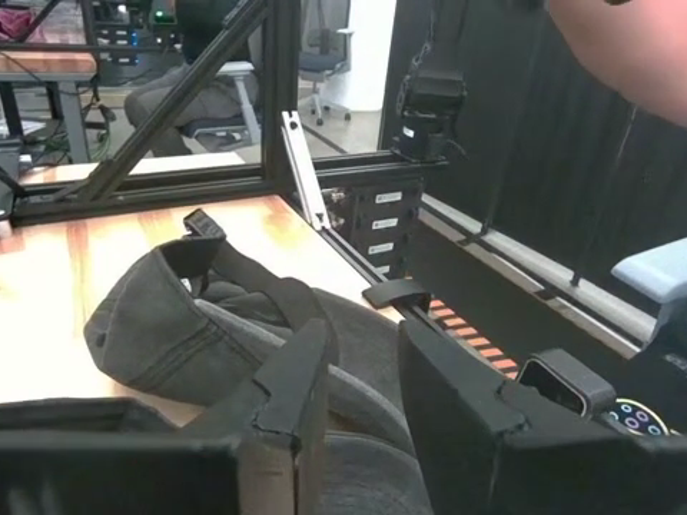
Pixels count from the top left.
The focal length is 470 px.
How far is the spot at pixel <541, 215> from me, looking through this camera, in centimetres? around 222.5cm
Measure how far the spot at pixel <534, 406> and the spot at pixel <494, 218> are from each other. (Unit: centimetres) around 254.9cm
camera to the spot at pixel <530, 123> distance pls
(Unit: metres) around 2.146m
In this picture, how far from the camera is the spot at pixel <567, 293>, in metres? around 2.075m
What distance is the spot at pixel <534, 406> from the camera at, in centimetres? around 6.6cm
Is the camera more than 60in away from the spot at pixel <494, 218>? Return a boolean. true
